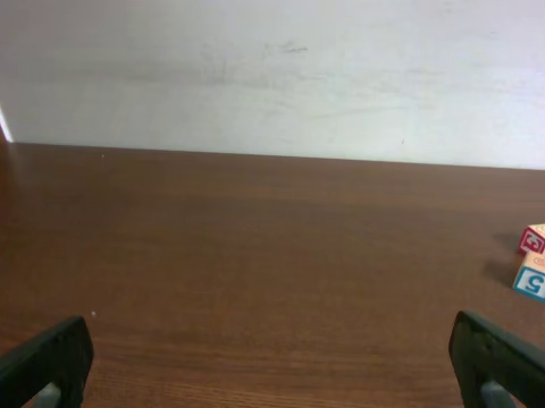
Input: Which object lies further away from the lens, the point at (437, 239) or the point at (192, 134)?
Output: The point at (192, 134)
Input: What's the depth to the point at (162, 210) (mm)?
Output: 474 millimetres
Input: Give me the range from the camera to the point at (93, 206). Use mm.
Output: 480 millimetres
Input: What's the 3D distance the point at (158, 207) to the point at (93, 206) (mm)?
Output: 85 millimetres
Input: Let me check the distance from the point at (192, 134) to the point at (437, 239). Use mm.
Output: 421 millimetres
